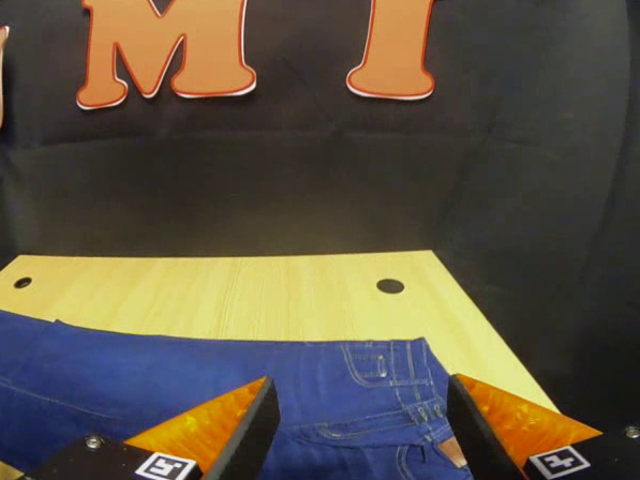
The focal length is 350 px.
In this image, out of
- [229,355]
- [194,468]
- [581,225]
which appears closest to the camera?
[194,468]

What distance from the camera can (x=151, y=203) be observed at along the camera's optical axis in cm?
67.2

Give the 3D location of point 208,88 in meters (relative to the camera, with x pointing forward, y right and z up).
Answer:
(0.559, -0.212, 0.313)

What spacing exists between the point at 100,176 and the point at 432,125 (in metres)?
0.71

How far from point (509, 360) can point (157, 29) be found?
0.88 m

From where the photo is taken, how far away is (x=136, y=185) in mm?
650

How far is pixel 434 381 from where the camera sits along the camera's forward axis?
39.2cm

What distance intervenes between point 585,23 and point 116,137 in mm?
1047

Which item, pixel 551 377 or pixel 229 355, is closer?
pixel 229 355

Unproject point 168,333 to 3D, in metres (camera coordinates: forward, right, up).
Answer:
(0.506, -0.248, -0.172)

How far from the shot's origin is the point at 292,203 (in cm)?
67.9

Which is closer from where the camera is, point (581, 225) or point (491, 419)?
point (491, 419)

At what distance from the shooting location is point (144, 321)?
1.739ft

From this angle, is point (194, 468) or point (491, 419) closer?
point (194, 468)

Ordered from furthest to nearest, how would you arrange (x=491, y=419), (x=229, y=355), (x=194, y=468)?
(x=229, y=355), (x=491, y=419), (x=194, y=468)

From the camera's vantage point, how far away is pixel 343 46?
0.54 m

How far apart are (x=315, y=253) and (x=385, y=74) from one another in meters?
0.44

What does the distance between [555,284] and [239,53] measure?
0.85m

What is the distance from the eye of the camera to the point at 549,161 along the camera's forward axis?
578mm

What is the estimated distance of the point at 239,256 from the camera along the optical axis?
0.74 metres

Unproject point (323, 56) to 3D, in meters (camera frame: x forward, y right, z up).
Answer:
(0.544, -0.002, 0.376)

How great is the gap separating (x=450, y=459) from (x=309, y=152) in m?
0.59

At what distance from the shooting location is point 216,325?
0.53 m
